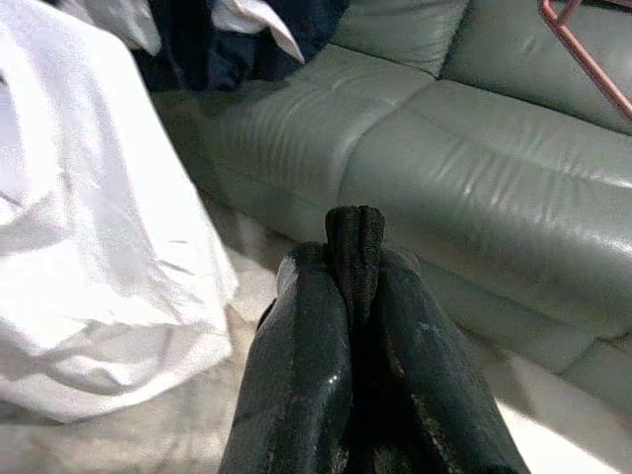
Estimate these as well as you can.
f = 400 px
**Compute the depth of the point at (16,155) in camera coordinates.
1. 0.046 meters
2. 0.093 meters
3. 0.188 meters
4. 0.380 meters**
4.

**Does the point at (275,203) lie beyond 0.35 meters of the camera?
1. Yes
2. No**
1.

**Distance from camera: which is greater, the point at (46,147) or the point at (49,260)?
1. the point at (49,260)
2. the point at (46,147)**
1.

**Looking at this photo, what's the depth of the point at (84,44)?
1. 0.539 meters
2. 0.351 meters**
2.

